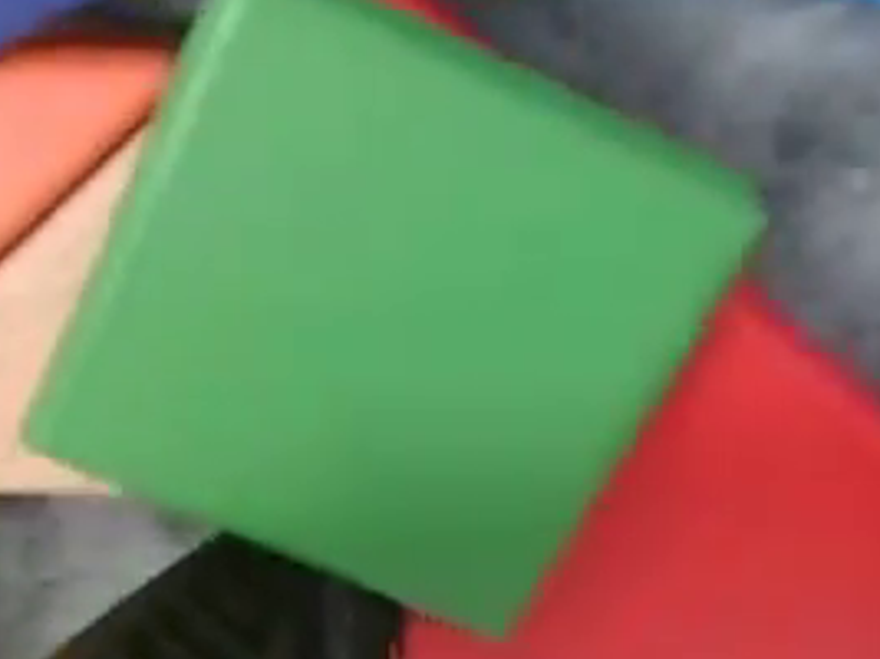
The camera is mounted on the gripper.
Prompt: Moving the red triangle at pixel (782, 561) which way, left or right, would make it more off-centre in the picture?
Response: Right

Prompt: From the camera's spot, on which side of the red triangle at pixel (782, 561) should I tell someone to look for the green square at pixel (407, 281), right or left?
Response: Left

